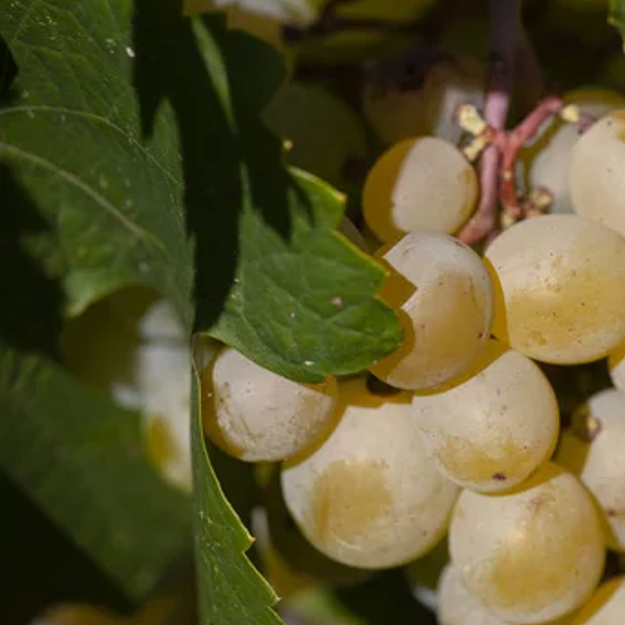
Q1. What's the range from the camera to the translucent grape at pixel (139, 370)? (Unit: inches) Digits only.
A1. 7.4

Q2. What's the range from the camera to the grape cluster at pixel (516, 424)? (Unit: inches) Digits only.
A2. 6.1

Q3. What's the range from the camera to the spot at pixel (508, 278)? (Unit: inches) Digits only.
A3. 6.2

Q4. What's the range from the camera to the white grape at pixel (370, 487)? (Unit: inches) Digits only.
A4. 6.3

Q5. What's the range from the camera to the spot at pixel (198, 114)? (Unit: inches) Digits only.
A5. 5.9

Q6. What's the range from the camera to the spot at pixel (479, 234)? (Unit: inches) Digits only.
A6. 6.5

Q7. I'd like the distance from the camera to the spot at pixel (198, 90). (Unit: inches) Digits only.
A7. 5.9

